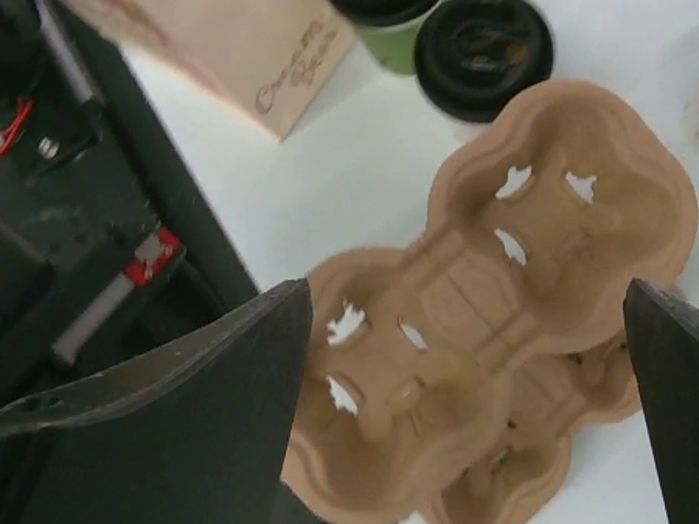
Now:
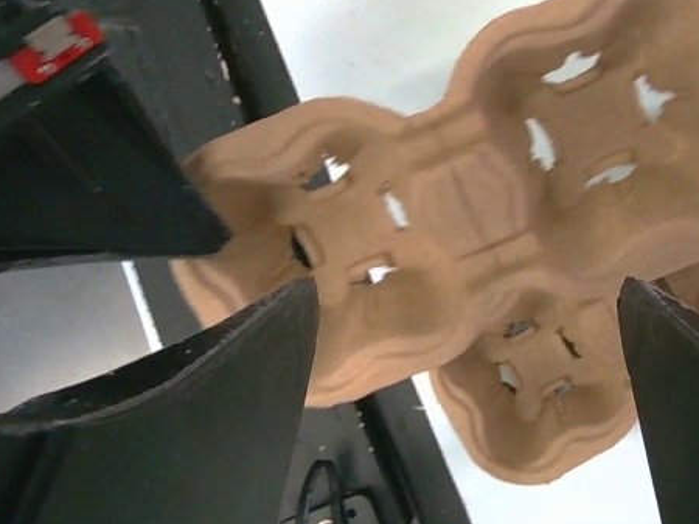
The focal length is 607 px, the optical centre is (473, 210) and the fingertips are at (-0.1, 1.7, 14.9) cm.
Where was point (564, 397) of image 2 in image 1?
[508, 464]
